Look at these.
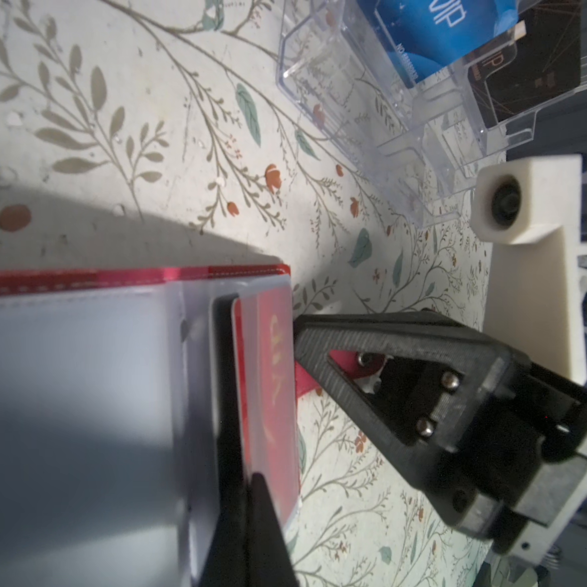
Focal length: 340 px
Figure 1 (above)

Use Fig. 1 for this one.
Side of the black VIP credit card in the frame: right.
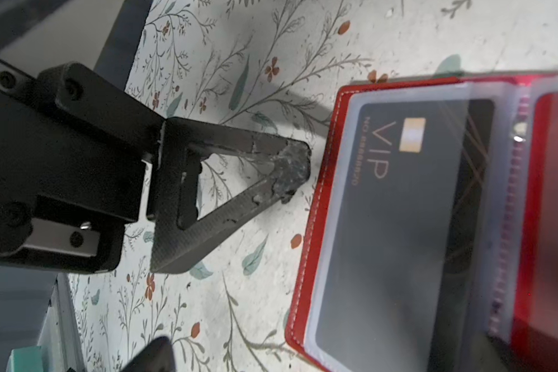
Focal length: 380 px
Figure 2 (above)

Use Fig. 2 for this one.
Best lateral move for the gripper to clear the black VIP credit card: left.
